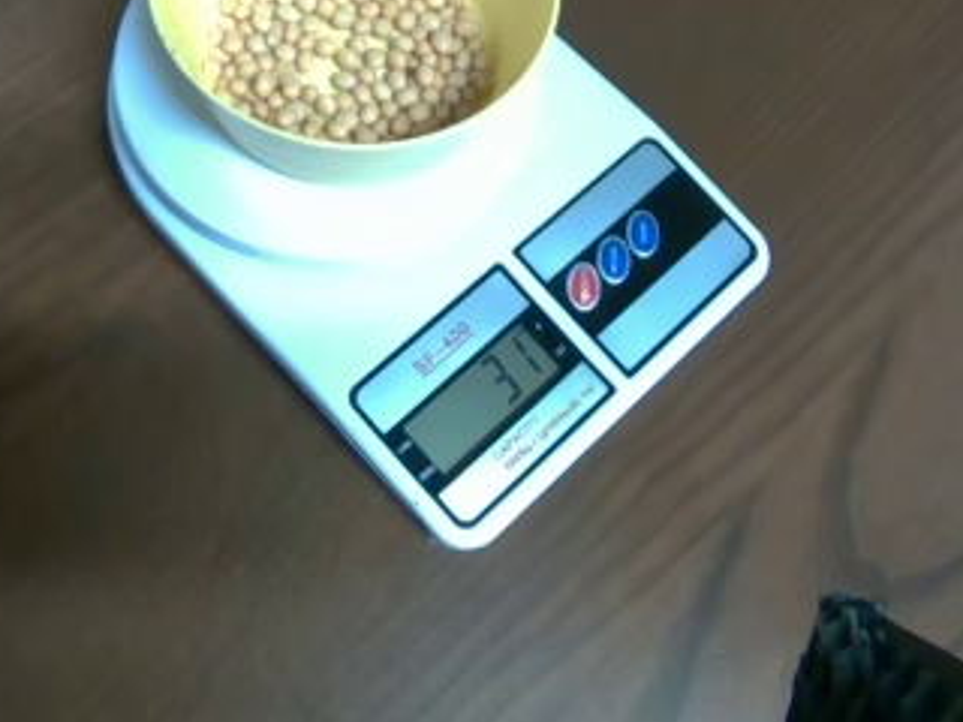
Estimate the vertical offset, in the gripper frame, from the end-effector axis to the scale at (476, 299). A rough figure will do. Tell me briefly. Move 6 cm down.
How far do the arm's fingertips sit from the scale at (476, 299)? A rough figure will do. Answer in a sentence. The Euclidean distance from the gripper fingertips to the scale is 22 cm.
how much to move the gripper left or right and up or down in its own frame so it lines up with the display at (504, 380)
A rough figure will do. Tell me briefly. The gripper should go 5 cm right and 8 cm down.
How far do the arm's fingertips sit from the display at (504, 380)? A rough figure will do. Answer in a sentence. Distance from the claw tips to the display at (504, 380) is estimated at 22 cm.
